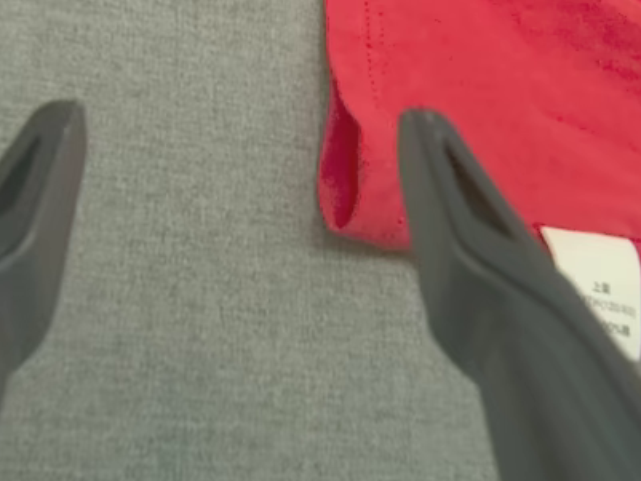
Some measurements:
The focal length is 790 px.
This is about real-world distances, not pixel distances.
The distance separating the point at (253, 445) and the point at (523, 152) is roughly 10.4 cm.
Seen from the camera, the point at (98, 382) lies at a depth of 15.7 cm.
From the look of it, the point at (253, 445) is 17.1 cm from the camera.
